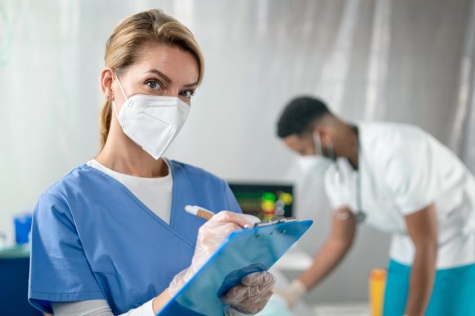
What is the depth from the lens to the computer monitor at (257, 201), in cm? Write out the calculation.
Edges: (228, 184), (293, 186)
Real size across the line of sight ≈ 36.8 cm
Size in the image = √((293 − 228)² + (186 − 184)²) = 65 px
Focal length ≈ 530 px
Distance = focal length × real size / size in the image = 530 × 36.8 / 65 = 300.1 cm
